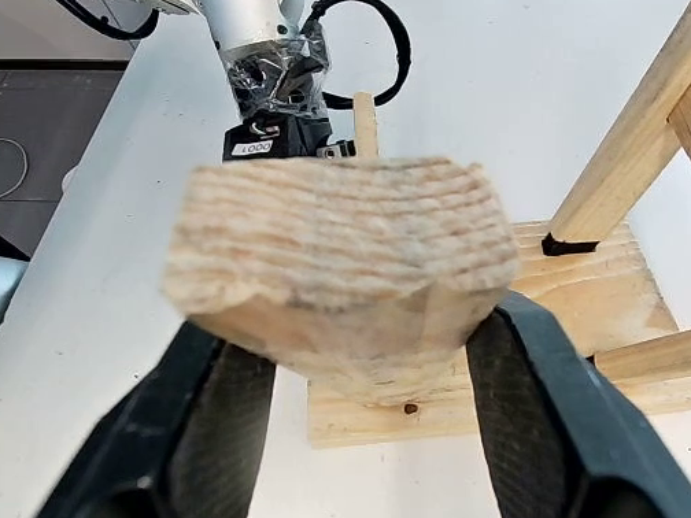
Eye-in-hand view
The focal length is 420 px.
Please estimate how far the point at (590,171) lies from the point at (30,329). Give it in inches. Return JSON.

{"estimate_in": 14.7}

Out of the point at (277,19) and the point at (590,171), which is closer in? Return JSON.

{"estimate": "point at (590,171)"}

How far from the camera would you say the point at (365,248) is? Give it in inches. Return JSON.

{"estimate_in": 2.5}

